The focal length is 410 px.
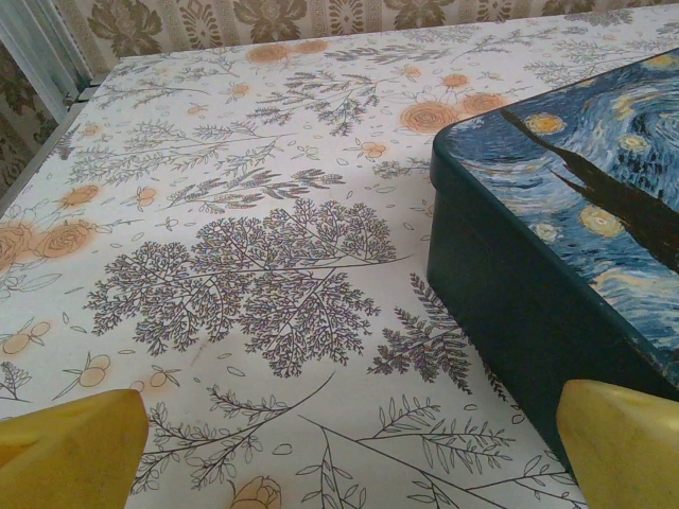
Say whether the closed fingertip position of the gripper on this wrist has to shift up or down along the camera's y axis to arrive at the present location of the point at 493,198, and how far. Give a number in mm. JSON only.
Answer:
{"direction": "up", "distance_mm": 51}

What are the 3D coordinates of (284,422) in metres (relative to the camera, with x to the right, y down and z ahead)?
(-0.022, 0.064, 0.158)

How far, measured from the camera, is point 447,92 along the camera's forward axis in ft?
1.01

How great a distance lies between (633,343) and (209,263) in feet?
0.60

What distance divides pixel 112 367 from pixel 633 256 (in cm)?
19.7

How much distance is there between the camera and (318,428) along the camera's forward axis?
6.14 inches

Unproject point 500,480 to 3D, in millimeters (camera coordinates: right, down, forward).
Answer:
(53, 77, 139)

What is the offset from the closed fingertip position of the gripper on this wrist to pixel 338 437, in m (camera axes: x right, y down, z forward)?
(-0.003, 0.034, 0.060)

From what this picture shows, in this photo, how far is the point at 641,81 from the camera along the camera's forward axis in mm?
155

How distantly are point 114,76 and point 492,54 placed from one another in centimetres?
33.8

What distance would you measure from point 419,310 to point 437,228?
4.2 centimetres

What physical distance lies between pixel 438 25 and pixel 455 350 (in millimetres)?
354

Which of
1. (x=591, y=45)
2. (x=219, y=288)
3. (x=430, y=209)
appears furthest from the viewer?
(x=591, y=45)

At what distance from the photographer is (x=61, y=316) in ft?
0.66

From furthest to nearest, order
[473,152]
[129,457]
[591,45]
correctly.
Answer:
[591,45] → [473,152] → [129,457]

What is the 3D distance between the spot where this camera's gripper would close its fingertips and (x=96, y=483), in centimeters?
5.2

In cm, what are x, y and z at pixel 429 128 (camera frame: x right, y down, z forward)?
(5.8, -8.5, 27.9)

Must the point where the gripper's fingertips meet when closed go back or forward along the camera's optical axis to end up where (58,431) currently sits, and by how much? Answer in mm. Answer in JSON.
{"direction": "back", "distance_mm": 21}

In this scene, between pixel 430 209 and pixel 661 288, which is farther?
pixel 430 209

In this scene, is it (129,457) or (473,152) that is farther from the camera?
(473,152)

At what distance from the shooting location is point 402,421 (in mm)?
155

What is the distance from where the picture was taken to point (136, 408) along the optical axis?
0.301 feet

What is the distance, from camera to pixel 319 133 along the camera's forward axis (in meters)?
0.29

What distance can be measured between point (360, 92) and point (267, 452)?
0.859 ft

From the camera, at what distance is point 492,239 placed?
12.6 centimetres

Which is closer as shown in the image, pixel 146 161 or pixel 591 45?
pixel 146 161

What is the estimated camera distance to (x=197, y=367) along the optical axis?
0.18 m
